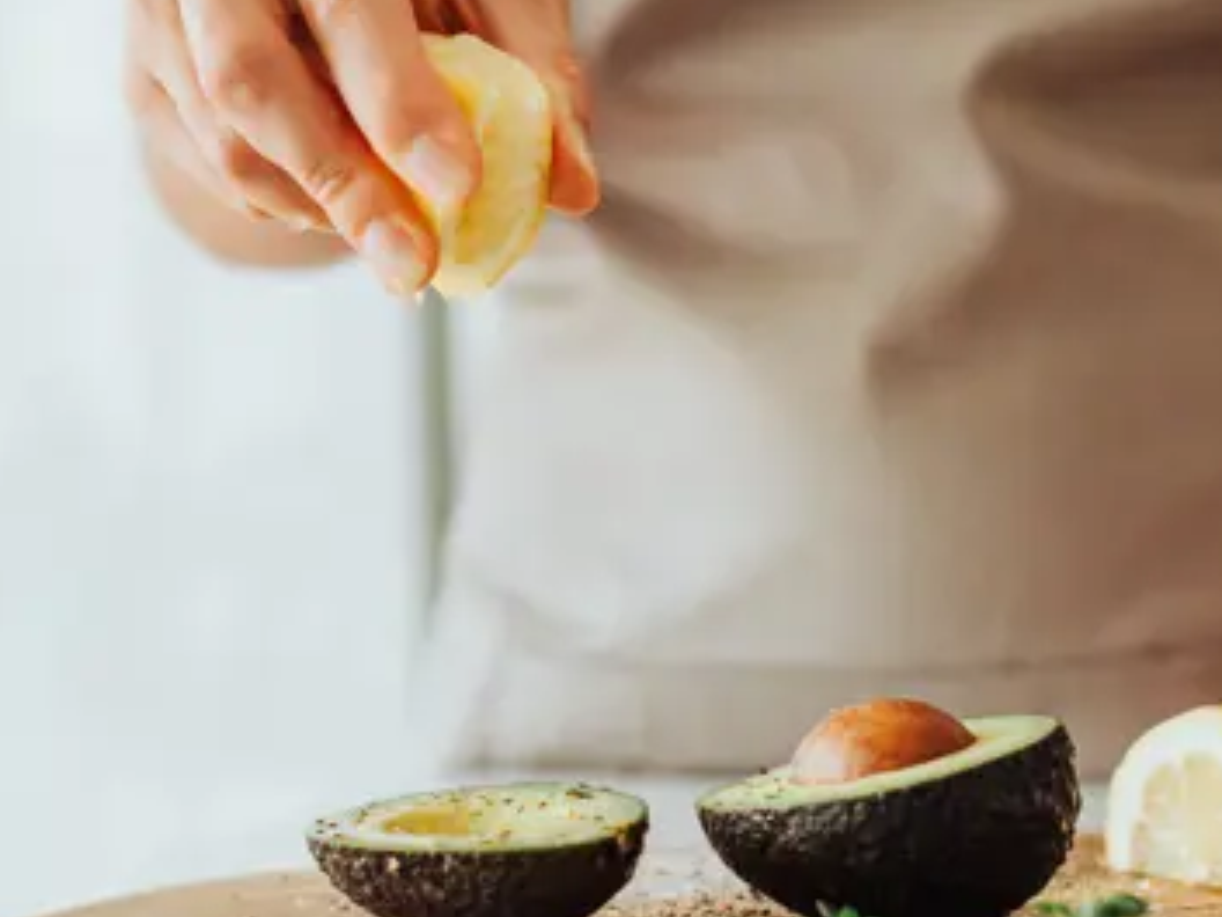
**Question:** Find the distance between the avocado half with pit seen at x=904, y=818 and the spot at pixel x=498, y=713. Write numbers in words.
**Answer:** Thirty-five centimetres.

**Question:** I want the one farther from the camera, the avocado half with pit seen at x=904, y=818 or the spot at pixel x=494, y=557.
**Answer:** The spot at pixel x=494, y=557.

**Question:** What depth would a depth sensor at the camera report for the spot at pixel x=574, y=623? Write numbers in words.
**Answer:** One hundred twenty-eight centimetres.

**Question:** From the camera, how far is the spot at pixel x=623, y=567? Write numbers in words.
**Answer:** One hundred twenty-six centimetres.

